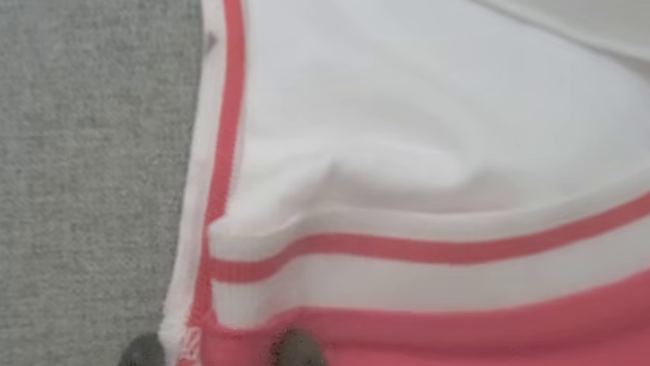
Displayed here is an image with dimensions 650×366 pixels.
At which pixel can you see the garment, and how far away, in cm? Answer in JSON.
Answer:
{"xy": [531, 142], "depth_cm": 11.4}

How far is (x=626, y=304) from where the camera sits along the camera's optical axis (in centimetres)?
10.9

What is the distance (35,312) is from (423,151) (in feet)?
0.237

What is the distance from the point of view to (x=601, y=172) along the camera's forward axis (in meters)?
0.116

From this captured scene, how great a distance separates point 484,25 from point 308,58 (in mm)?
36

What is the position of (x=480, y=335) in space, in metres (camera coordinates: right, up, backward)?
(0.026, -0.026, -0.102)

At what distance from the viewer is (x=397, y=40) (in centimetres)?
12.0

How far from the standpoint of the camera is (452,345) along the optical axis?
0.333 feet

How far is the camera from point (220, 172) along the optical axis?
0.344ft

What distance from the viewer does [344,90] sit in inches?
4.40

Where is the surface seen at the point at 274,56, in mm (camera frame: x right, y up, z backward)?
(-10, 23, -114)

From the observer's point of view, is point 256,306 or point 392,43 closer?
point 256,306

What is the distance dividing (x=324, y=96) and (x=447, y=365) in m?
0.052

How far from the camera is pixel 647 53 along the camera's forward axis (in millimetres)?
129

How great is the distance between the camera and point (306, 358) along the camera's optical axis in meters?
0.090

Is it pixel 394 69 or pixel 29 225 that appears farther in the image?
pixel 394 69

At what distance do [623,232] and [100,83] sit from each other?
9.8 centimetres
